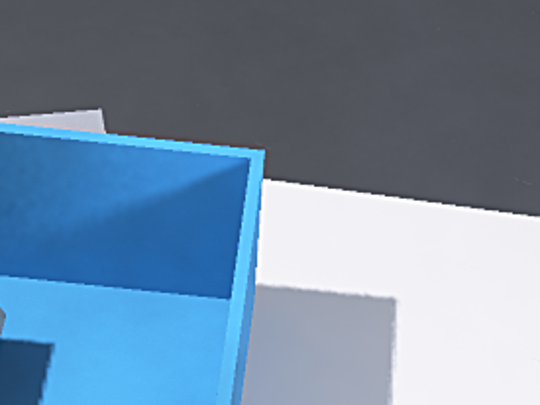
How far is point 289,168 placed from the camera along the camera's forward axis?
6.528 ft

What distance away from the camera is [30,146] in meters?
0.92

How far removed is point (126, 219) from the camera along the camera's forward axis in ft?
3.13

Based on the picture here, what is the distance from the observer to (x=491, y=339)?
990 millimetres

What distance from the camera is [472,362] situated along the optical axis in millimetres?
977

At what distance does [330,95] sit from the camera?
2078 mm
